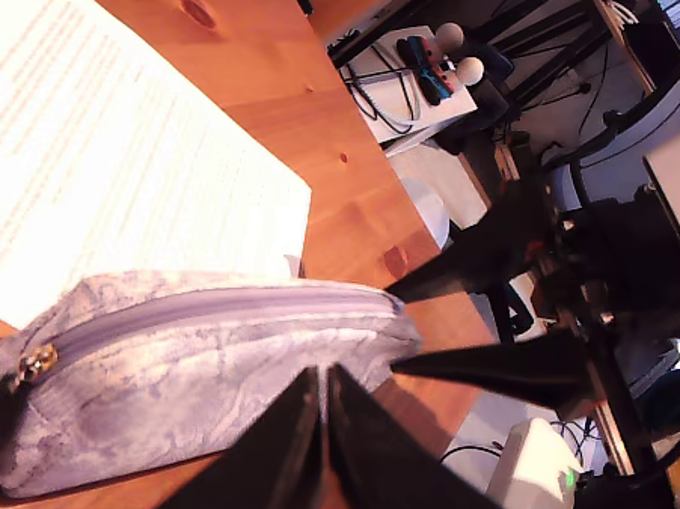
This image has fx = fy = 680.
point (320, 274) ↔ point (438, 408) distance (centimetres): 13.2
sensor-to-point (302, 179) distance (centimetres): 48.0
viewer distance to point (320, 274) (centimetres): 44.7
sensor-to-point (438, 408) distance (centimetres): 48.8
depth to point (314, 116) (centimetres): 53.5
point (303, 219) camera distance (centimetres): 46.0
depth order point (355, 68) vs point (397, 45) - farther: point (397, 45)
